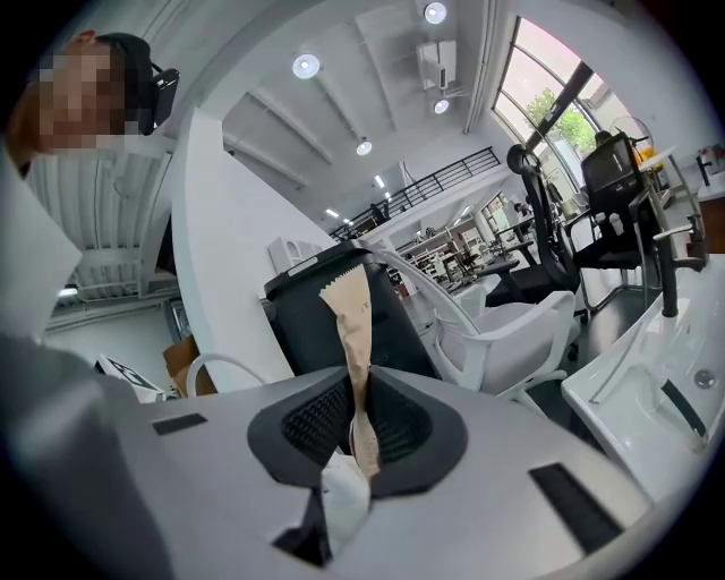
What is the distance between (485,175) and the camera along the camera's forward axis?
379.8 cm

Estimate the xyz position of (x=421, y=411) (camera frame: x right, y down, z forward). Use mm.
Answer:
(25, 54, 61)

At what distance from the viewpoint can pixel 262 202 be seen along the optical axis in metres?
2.211

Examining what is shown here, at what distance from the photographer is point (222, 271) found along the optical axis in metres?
0.543

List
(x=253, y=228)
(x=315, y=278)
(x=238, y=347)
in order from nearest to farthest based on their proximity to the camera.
(x=238, y=347) → (x=315, y=278) → (x=253, y=228)

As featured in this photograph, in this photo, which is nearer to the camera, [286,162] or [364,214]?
[286,162]

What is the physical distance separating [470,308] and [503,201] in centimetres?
550.6

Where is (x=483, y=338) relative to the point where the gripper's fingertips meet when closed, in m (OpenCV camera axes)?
(0.303, 0.076, 0.255)

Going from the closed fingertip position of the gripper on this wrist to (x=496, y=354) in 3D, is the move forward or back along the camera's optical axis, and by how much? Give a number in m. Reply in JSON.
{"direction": "forward", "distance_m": 0.265}

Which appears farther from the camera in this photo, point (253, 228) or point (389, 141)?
point (389, 141)

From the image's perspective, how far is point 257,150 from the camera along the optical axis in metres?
3.362

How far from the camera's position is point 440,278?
4.749 meters

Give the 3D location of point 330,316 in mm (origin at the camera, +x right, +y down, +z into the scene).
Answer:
(-126, 120, 651)

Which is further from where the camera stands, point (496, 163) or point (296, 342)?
point (496, 163)

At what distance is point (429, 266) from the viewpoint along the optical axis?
195.07 inches

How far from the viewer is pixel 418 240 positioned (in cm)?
524.6

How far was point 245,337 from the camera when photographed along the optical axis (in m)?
0.530

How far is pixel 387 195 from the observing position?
5.618 meters

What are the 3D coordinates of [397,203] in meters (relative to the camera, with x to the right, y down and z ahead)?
(1.131, -2.721, 5.287)

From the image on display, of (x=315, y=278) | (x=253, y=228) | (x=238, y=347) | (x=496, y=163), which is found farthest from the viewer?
(x=496, y=163)

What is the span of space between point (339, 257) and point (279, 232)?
2.119 m

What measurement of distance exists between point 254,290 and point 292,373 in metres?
0.381

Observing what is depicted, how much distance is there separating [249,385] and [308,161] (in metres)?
5.703

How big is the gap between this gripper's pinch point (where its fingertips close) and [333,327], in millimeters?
564

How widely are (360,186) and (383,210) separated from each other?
113.0 cm

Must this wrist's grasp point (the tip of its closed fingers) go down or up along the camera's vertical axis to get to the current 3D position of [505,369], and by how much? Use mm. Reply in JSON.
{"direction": "down", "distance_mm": 186}

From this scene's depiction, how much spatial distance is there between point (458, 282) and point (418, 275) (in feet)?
11.984
